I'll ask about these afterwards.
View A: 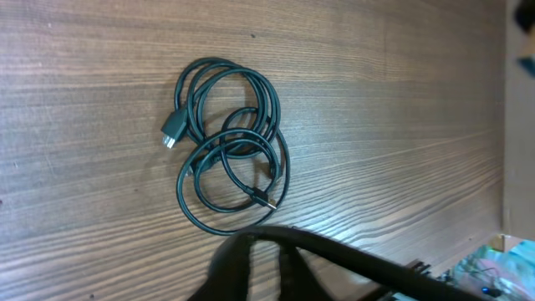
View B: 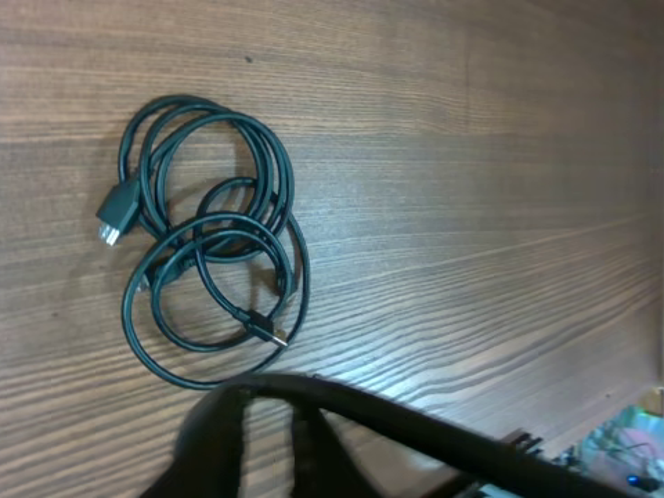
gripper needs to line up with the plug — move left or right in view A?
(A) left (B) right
A
